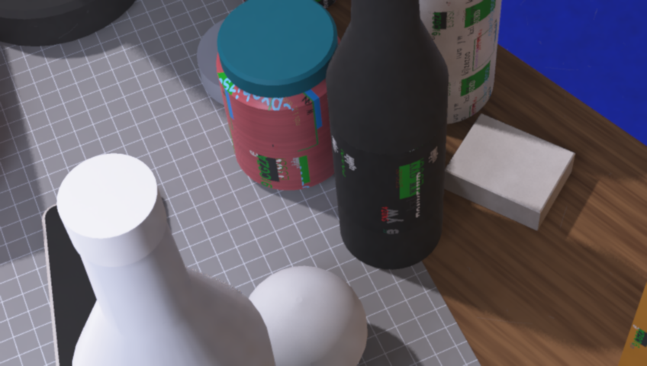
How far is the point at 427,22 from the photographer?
25.53 inches

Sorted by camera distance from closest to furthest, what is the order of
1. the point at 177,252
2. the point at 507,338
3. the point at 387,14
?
the point at 177,252 < the point at 387,14 < the point at 507,338

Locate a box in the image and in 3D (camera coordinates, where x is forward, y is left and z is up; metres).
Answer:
(509, 171), at (0.686, -0.107, 0.007)

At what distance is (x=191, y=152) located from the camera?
2.399 feet

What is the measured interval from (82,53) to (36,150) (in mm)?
80

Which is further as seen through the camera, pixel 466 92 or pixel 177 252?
pixel 466 92

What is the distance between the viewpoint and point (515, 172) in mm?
685

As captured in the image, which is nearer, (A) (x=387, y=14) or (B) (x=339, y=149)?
(A) (x=387, y=14)

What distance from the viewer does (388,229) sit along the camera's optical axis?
641mm

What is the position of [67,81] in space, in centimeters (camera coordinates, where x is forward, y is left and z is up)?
(76.9, 16.6, 6.6)

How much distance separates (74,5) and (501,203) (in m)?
0.301

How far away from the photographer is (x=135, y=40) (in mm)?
785

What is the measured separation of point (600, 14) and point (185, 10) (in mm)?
1235

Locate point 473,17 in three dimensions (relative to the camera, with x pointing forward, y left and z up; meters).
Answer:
(0.650, -0.082, 0.090)

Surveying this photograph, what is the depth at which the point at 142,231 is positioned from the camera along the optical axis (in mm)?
351

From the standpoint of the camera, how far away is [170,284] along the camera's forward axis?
15.06 inches

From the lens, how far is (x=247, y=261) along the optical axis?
2.250 feet

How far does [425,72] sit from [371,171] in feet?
0.220
